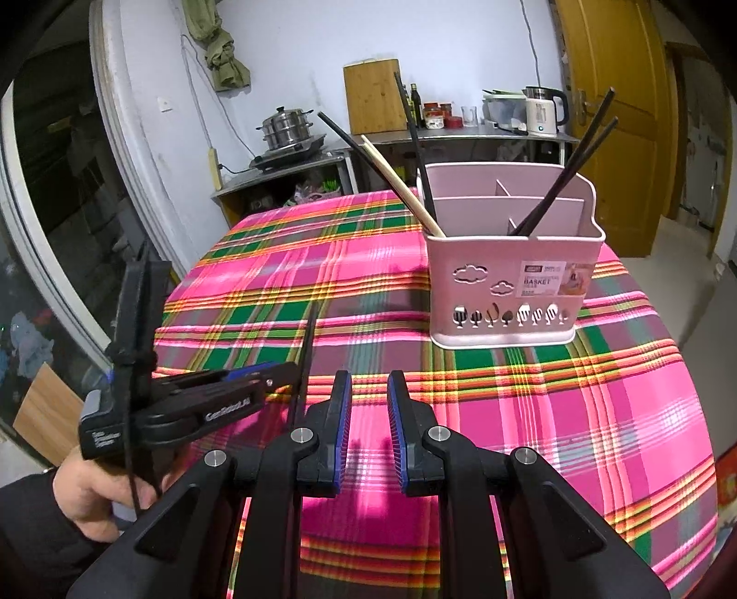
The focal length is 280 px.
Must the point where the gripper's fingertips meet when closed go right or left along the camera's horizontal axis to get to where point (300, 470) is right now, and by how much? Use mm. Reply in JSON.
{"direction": "left", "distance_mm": 19}

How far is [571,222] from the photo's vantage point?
19.1 cm

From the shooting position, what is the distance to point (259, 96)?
1.28 metres

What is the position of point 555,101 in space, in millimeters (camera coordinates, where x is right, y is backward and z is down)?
(829, -775, -919)

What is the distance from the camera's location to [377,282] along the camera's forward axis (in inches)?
13.43

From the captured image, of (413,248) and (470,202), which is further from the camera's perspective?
(413,248)

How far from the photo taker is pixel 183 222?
3.665 ft

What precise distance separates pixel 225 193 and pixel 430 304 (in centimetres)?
139.3

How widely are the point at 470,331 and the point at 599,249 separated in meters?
0.13

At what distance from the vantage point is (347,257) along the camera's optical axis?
0.40 metres

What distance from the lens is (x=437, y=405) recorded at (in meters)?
0.21

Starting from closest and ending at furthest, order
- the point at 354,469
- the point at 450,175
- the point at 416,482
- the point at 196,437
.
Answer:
the point at 416,482
the point at 196,437
the point at 354,469
the point at 450,175

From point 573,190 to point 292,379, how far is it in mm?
303

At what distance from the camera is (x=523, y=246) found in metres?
0.17

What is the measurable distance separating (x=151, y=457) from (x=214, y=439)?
13.2 centimetres

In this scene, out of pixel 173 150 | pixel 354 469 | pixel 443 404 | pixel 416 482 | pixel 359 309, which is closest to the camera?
pixel 416 482

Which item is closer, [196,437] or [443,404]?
[196,437]

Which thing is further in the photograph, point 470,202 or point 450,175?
point 450,175

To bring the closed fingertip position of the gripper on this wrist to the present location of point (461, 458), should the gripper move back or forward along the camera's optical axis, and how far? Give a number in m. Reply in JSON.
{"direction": "back", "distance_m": 0.061}

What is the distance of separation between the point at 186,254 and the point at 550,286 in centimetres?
147.7

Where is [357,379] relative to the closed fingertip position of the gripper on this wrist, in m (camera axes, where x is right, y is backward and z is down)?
(-0.009, -0.117, 0.025)

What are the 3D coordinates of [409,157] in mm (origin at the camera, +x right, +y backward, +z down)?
(235, -1389, -839)

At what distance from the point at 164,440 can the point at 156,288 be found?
0.08 meters

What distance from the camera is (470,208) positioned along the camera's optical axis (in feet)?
0.68

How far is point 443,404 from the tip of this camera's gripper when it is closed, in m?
0.11

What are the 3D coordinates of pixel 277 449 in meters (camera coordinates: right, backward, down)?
(-0.026, -0.072, 0.040)

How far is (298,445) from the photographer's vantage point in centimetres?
7.4
